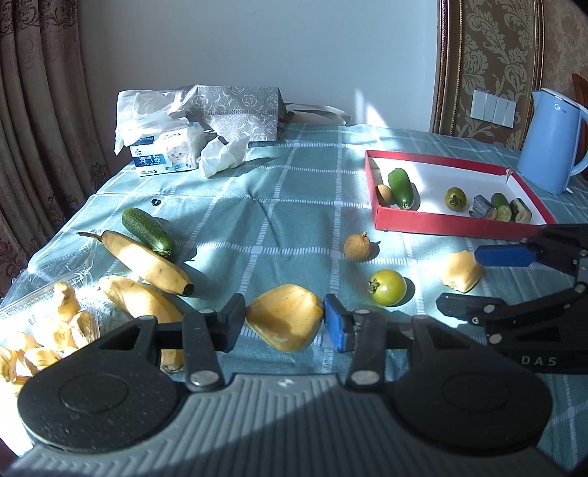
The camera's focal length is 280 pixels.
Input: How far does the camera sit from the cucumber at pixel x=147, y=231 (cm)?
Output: The depth of the cucumber at pixel x=147, y=231 is 29.9 cm.
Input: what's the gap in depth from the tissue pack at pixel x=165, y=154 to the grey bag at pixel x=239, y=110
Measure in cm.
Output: Along the depth axis, the grey bag at pixel x=239, y=110 lies beyond the tissue pack at pixel x=165, y=154 by 7.6 cm.
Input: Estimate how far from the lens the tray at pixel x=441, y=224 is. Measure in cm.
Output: The range from the camera to the tray at pixel x=441, y=224 is 29.8 cm.
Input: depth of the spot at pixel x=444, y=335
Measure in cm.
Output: The z-distance from the camera to the spot at pixel x=444, y=335 is 7.6 cm.
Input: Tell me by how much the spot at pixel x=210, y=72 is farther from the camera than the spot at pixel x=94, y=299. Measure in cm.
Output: Relative to the spot at pixel x=94, y=299, the spot at pixel x=210, y=72 is further back by 49.4 cm.
